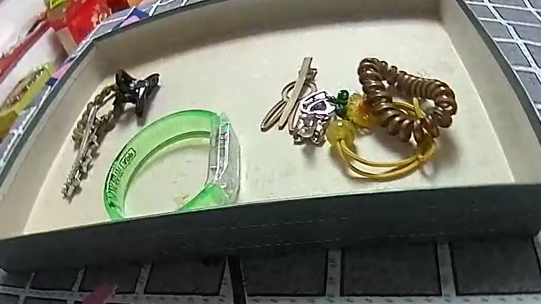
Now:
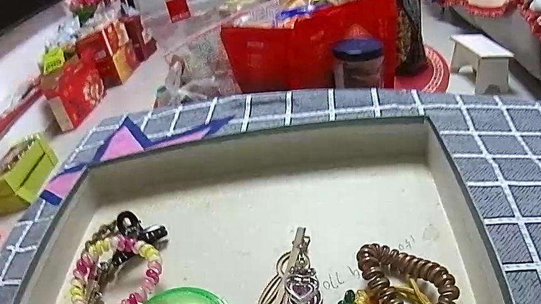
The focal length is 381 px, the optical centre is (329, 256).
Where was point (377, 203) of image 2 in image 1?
[388, 45]
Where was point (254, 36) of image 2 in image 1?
out of view
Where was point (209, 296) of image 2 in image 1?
[209, 115]
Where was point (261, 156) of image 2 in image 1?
[269, 12]
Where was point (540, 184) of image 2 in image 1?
out of view
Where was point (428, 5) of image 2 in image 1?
out of view
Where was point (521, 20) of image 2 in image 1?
out of view
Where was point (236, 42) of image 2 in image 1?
out of view
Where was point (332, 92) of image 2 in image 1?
out of view
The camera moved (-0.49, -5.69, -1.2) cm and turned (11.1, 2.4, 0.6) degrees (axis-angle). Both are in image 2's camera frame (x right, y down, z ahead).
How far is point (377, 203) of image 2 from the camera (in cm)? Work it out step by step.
Same point in image 1: (388, 45)
Lens distortion: too large to triangulate
Depth by eye ≈ 25.4 cm
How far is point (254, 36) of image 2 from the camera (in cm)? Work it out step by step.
Same point in image 1: out of view, so can't triangulate
Depth by eye ≈ 59.4 cm
